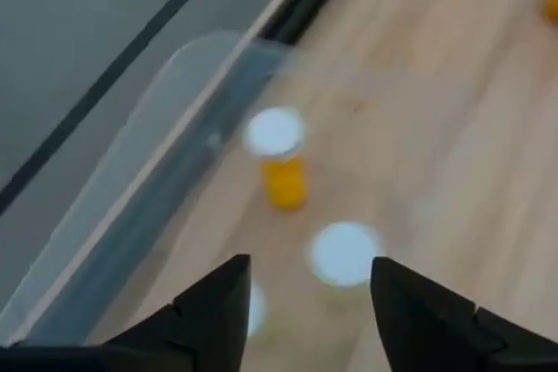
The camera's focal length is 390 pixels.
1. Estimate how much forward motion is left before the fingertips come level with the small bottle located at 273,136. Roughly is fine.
75 millimeters.
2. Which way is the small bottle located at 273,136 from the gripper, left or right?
Left.
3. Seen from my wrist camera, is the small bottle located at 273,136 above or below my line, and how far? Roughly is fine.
Up by 28 millimeters.
